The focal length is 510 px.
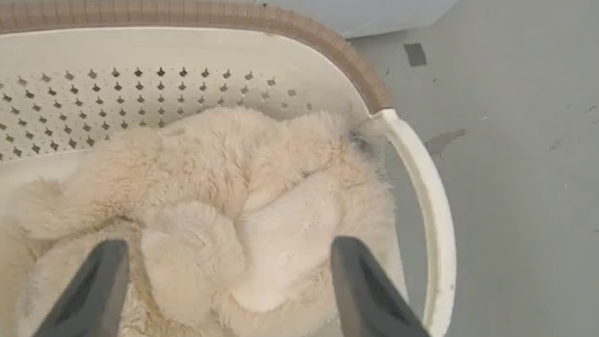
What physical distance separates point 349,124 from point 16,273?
0.788 feet

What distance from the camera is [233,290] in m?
0.24

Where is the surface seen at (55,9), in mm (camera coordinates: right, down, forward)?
(-116, -76, 235)

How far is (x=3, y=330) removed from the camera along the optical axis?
0.31m

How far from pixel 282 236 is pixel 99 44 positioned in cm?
13.4

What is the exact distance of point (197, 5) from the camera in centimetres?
25.5

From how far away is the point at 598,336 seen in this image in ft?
1.42

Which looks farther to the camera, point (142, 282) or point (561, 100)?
point (561, 100)

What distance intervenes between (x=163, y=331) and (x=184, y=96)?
145mm

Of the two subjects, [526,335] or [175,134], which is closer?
[175,134]

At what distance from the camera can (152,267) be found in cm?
22.2

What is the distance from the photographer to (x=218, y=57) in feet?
0.91

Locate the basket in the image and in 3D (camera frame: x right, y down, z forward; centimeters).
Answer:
[43,19], at (-12.2, -7.1, 23.3)

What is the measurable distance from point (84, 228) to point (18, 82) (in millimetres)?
87

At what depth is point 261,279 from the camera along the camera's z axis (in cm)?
23.9

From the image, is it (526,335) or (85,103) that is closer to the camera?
(85,103)

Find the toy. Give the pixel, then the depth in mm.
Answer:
[240,173], 253 mm

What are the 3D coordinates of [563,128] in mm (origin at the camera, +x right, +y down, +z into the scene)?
(229, -34, 482)

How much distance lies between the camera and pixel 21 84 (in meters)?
0.27
